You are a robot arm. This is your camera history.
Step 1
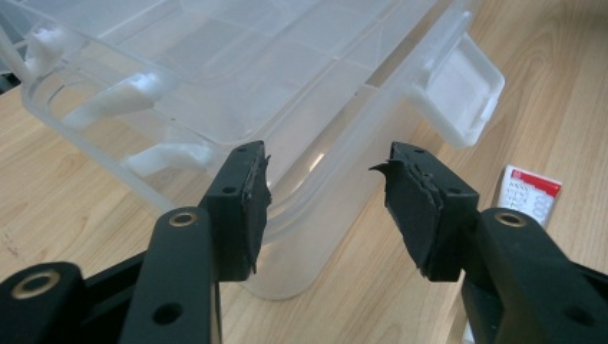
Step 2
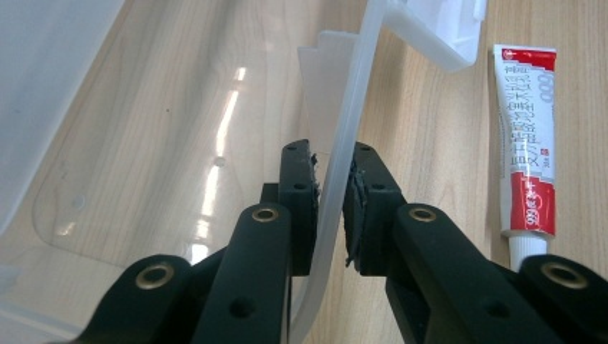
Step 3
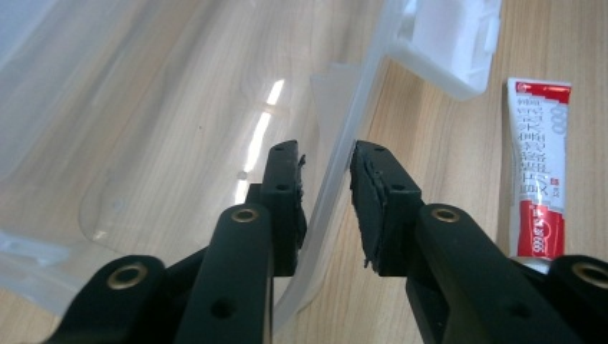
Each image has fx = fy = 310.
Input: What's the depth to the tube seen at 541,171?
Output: ~16 centimeters
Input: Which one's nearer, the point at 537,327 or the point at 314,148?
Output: the point at 537,327
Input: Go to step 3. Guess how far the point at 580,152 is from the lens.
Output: ~18 centimeters
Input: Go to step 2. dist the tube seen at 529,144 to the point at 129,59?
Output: ~25 centimeters
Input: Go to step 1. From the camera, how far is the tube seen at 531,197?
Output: ~20 centimeters
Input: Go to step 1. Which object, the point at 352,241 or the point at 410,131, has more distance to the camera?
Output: the point at 410,131
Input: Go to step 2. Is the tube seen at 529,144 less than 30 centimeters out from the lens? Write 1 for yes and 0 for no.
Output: 1
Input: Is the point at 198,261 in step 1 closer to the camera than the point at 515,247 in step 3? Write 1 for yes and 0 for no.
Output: 1
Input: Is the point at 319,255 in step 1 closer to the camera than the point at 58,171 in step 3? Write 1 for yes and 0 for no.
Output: 1
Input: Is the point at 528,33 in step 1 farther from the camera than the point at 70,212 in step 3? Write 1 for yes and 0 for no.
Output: 1
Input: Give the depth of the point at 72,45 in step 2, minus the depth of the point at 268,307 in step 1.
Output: 3 centimeters
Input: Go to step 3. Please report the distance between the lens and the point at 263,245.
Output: ~7 centimeters
